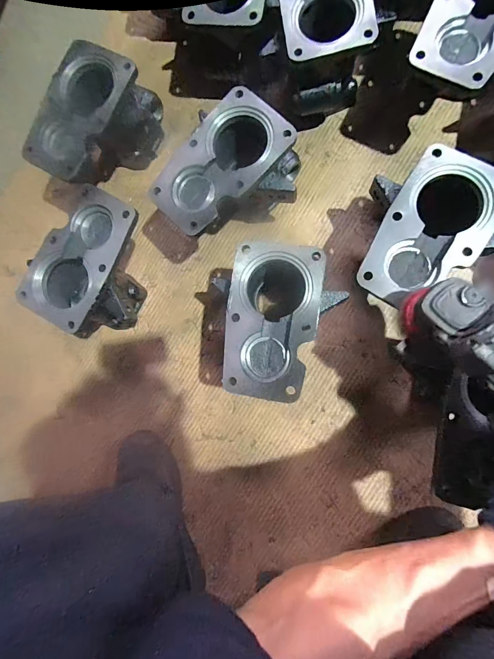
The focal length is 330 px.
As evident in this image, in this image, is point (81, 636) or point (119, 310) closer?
point (81, 636)

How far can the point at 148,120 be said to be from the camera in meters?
0.526

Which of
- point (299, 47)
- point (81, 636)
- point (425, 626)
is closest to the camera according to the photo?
point (425, 626)

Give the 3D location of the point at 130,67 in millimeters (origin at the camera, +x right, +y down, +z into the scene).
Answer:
(-159, -357, 451)

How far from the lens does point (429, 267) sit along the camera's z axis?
0.386 m

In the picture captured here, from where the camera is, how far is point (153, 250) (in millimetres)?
560

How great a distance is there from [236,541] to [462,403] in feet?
1.250

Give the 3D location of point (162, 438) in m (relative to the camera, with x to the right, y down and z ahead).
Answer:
(-0.137, 0.177, 0.535)

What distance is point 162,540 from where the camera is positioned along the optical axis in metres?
0.436

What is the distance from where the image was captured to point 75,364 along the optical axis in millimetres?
558

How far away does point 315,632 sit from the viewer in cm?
22.1

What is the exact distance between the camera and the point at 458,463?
35.8 centimetres

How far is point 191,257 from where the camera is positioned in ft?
1.811

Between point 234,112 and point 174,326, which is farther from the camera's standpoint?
point 174,326

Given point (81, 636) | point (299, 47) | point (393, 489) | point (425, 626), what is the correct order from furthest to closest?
point (393, 489) > point (299, 47) > point (81, 636) > point (425, 626)

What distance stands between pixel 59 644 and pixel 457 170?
1.996 feet

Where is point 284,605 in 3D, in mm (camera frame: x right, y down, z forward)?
(27, 199, 239)

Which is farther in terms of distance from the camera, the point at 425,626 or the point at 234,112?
the point at 234,112

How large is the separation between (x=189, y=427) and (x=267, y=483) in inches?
5.82

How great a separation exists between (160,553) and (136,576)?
48 millimetres

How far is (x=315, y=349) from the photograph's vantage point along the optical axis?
508mm

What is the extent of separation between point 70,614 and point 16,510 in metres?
0.124

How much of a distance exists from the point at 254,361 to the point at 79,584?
0.280m
